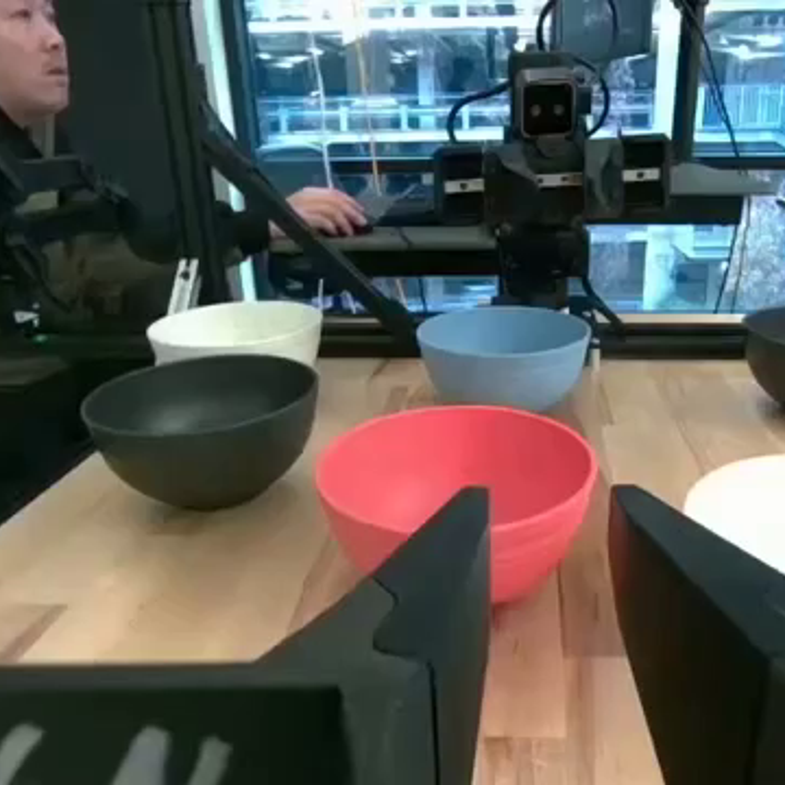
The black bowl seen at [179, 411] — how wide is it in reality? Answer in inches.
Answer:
~5.0in.
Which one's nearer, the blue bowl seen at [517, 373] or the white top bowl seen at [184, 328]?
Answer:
The blue bowl.
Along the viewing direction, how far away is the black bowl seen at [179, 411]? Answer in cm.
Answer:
~52.3cm.
